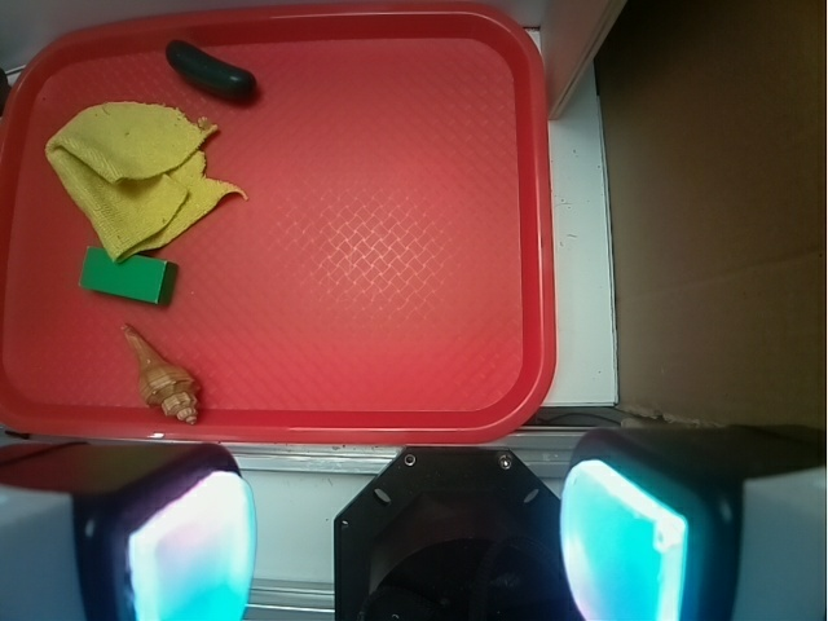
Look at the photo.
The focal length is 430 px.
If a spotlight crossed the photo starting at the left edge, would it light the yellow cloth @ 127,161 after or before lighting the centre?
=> before
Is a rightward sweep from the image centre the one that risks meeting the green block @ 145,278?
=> no
